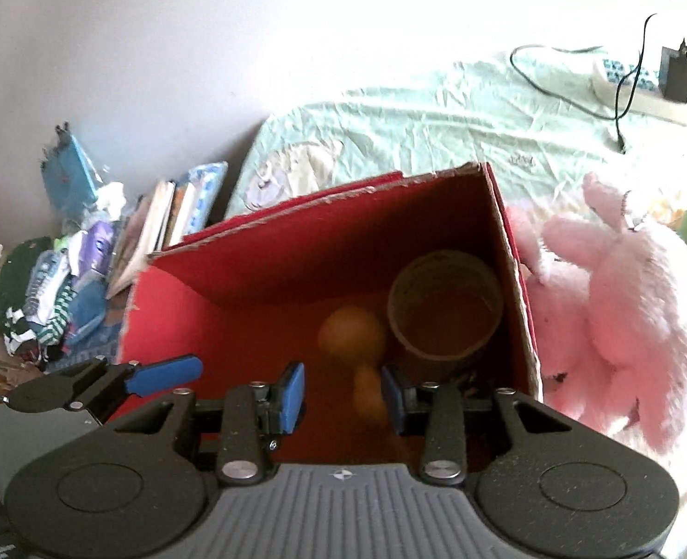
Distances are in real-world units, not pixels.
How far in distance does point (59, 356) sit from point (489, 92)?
94.2 centimetres

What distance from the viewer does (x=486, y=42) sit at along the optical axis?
1.338 feet

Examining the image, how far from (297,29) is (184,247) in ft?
1.320

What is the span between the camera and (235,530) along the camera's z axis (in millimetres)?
40

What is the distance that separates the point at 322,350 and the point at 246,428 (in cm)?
19.0

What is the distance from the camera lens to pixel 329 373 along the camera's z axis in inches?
11.56

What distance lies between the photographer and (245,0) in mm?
378

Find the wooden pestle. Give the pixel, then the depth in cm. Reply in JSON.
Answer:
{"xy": [352, 336], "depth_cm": 24.3}

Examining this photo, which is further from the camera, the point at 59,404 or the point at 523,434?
the point at 59,404

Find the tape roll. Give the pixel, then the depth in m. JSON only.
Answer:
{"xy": [446, 308], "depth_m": 0.253}

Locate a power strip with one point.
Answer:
(649,99)

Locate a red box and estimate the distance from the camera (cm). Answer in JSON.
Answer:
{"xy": [512, 243], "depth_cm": 14.8}

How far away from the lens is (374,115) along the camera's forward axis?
44.9 cm

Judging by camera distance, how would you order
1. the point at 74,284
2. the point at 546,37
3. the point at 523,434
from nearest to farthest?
1. the point at 523,434
2. the point at 546,37
3. the point at 74,284

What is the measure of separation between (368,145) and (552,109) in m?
0.246

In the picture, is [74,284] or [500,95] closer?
[500,95]

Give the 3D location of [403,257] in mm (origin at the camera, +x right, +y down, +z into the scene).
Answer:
(46, -17, 262)

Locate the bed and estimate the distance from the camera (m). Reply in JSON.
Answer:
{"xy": [436, 123], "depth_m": 0.394}

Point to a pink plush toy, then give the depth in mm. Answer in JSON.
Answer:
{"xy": [621, 298], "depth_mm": 125}

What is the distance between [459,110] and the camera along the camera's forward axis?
39.0 centimetres

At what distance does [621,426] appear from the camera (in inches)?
6.12

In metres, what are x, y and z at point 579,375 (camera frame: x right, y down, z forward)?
(0.141, 0.057, 0.164)

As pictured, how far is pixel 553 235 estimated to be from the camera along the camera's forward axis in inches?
6.71
